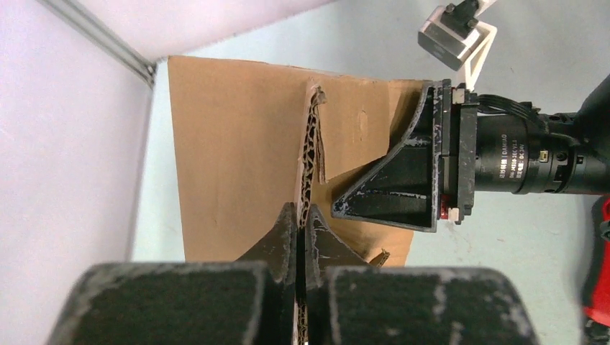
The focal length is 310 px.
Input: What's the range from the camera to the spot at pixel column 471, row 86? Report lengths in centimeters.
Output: 22.8 centimeters
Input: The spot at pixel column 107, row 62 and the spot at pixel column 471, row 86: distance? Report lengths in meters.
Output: 0.690 meters
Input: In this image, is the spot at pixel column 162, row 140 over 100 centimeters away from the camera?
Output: Nope
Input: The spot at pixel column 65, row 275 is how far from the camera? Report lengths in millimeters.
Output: 482 millimeters
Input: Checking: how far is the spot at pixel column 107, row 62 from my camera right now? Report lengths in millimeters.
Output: 632 millimeters
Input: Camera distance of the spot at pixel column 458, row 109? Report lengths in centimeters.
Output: 20.8 centimeters
